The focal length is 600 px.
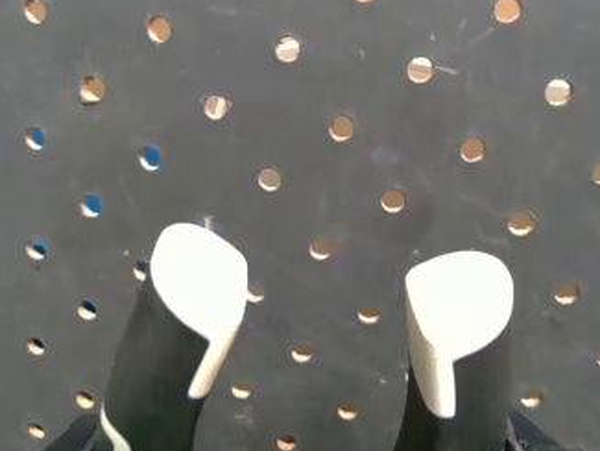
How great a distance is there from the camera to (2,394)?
14.9 centimetres

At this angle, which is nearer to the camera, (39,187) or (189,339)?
(189,339)

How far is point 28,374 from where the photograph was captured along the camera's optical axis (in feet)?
0.48

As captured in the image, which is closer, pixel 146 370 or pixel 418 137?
pixel 146 370

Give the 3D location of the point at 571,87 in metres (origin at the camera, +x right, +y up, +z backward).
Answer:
(0.051, 0.026, -0.114)

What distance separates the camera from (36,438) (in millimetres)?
152

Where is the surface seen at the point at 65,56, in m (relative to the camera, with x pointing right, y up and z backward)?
(-0.048, 0.035, -0.121)

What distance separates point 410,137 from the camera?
120 millimetres

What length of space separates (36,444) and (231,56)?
0.11m

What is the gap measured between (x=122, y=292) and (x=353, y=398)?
5.9 cm

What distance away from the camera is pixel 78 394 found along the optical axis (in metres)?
0.15

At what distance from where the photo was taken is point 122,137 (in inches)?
4.94

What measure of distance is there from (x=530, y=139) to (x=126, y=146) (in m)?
0.08

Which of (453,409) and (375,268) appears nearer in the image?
(453,409)

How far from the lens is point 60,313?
0.459 feet

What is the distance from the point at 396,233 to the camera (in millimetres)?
126

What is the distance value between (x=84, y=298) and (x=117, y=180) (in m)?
0.03

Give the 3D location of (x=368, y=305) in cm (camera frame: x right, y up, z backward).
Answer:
(1.5, -1.8, -13.2)

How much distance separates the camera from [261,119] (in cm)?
12.1

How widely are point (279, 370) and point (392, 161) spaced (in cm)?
5.5
